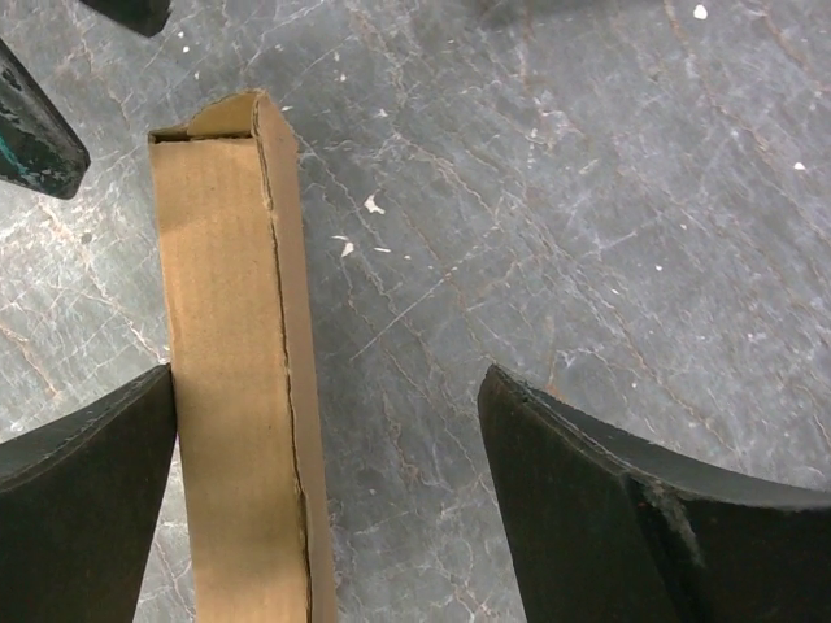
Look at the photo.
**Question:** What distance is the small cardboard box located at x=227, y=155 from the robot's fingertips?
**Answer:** about 6.2 cm

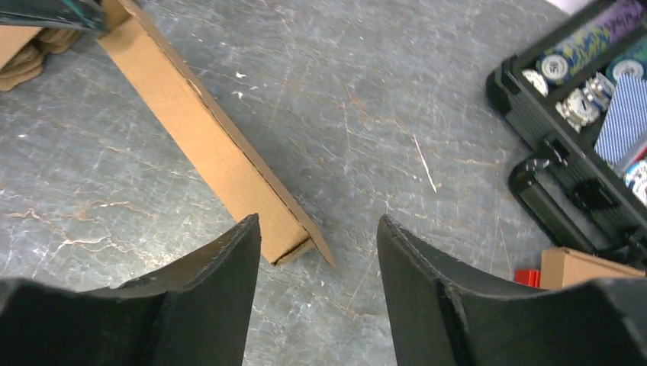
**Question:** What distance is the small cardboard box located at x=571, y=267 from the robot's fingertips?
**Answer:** about 28.0 cm

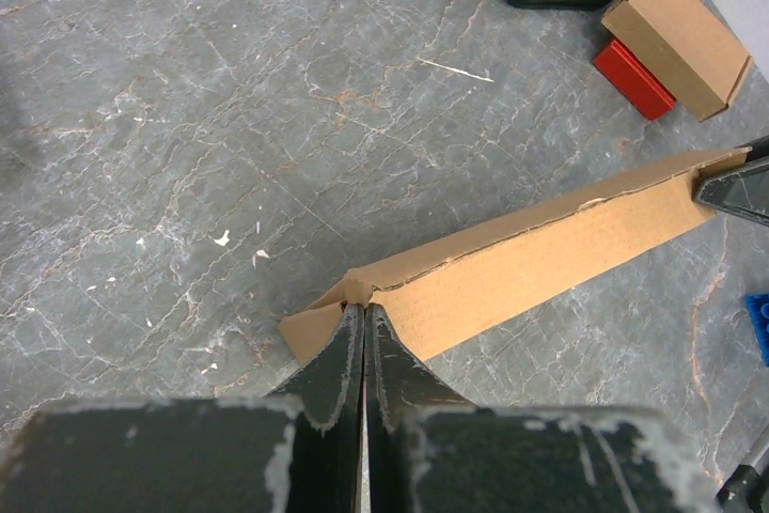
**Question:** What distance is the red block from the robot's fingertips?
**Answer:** about 39.8 cm

